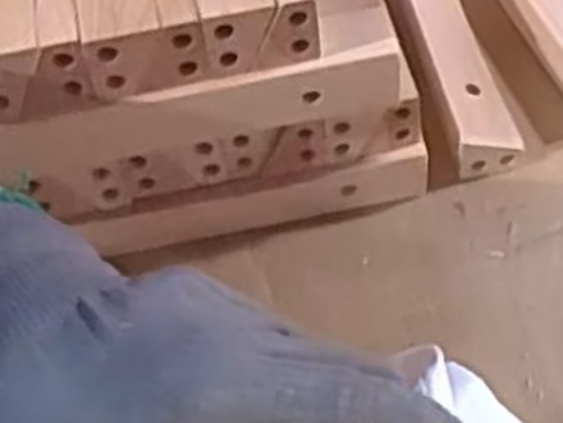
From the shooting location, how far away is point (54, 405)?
274 mm

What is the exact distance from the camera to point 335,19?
0.50 metres

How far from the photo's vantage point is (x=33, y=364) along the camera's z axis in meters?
0.28

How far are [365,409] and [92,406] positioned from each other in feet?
0.23

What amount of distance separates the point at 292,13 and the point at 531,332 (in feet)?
0.69

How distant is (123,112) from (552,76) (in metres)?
0.28

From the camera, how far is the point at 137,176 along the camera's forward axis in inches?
21.02

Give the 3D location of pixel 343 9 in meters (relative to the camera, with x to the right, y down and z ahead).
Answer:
(0.031, -0.102, 0.506)

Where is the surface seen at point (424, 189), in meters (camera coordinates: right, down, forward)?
(0.083, -0.013, 0.577)

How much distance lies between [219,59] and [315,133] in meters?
0.08

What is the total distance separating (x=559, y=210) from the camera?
558 millimetres

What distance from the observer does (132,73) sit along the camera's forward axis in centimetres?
47.6

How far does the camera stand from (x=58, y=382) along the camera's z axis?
0.907 feet

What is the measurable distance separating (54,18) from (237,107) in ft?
0.31

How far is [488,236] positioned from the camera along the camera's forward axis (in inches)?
22.02

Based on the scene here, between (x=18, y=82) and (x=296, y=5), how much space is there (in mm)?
127

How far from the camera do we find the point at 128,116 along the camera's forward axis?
0.50m

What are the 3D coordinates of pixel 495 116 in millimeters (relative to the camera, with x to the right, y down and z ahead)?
(126, -56, 580)
